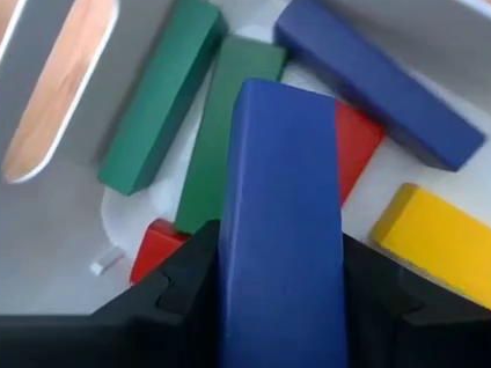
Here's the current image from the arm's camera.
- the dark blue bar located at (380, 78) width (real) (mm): 19
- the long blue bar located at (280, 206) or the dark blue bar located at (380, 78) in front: long blue bar
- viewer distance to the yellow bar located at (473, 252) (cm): 12.4
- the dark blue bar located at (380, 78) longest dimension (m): 0.074
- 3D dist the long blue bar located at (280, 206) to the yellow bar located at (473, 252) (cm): 8.6
